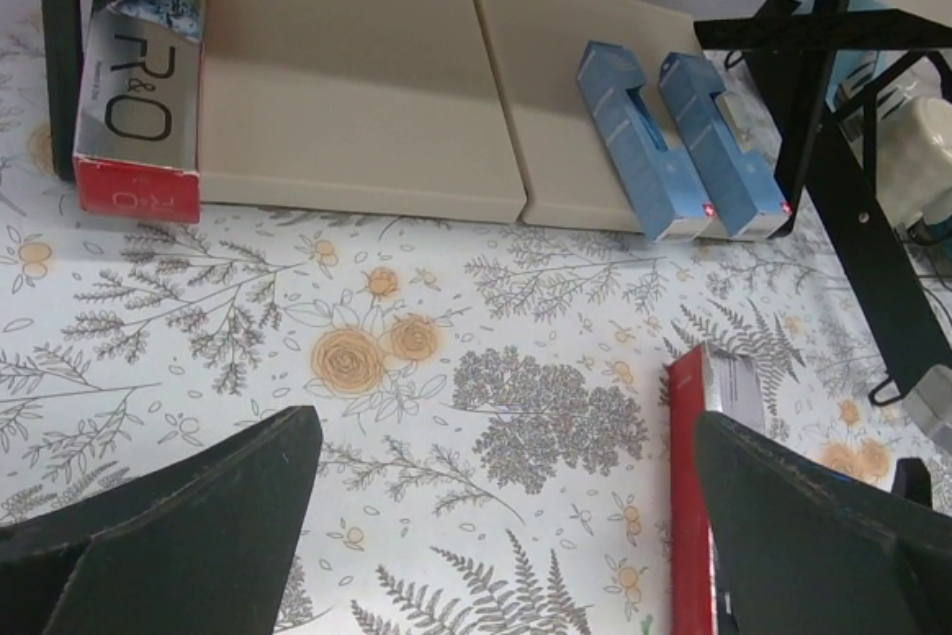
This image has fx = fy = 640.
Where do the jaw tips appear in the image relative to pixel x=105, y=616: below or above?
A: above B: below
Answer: A
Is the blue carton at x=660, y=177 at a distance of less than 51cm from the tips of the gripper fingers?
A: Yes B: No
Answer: A
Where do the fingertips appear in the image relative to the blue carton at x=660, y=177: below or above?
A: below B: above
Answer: A
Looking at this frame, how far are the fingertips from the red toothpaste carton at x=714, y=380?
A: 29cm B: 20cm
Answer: A
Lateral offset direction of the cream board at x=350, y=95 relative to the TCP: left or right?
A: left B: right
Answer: A
